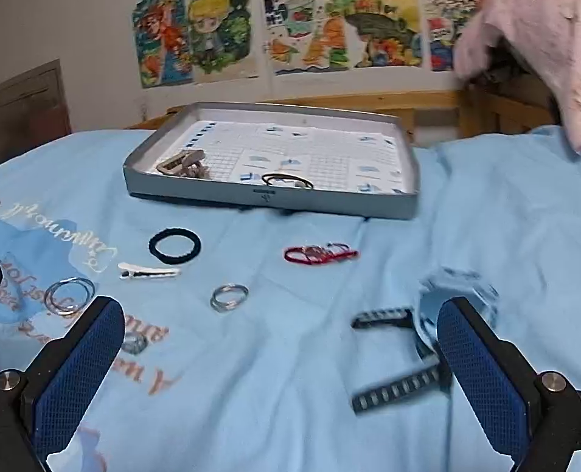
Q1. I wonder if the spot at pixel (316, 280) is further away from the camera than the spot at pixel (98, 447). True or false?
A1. True.

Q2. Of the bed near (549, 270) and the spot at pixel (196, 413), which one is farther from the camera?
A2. The bed near (549, 270).

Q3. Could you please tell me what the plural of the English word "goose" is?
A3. The plural of "goose" is "geese".

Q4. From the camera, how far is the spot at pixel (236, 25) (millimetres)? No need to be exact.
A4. Approx. 1164 millimetres.

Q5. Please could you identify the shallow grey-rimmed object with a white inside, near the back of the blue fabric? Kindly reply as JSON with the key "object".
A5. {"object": "tray"}

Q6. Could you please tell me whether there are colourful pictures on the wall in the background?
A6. Yes, there are colourful pictures on the wall.

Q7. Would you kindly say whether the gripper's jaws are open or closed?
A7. They are open.

